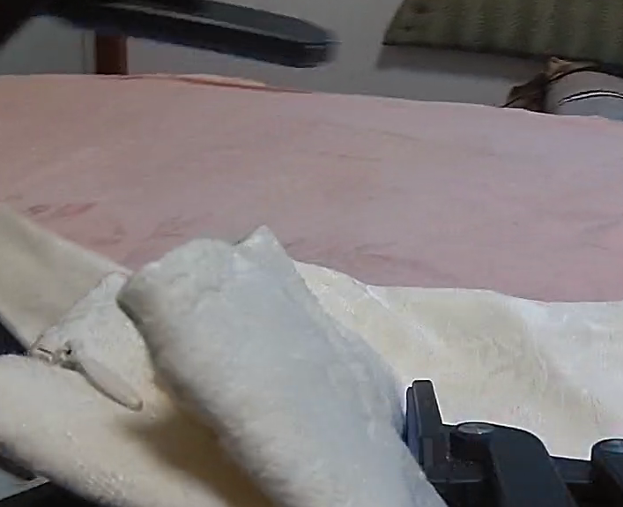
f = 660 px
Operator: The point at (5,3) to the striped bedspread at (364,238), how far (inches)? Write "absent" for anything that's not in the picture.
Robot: absent
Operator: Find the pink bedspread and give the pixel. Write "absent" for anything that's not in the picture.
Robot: (574,199)
